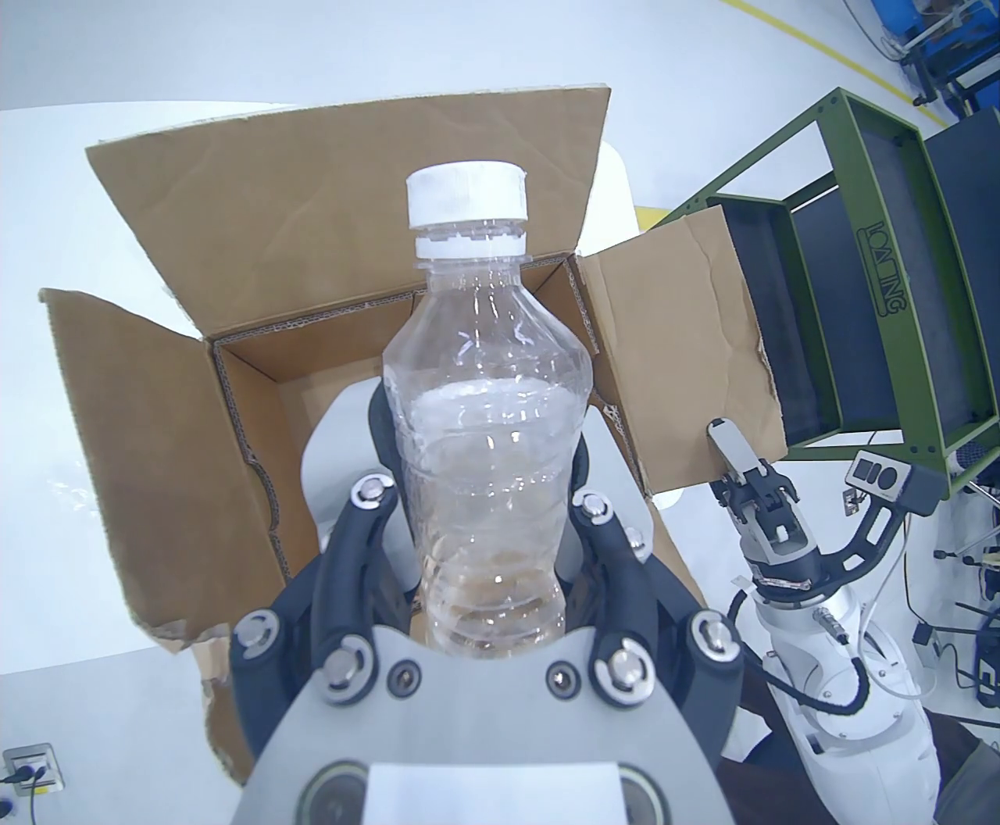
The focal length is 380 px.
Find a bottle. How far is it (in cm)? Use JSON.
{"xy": [487, 382], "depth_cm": 9.3}
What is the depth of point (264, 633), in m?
0.07
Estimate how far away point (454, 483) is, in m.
0.10
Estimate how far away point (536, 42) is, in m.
1.02
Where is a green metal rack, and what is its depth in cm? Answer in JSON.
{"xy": [852, 267], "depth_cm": 87.3}
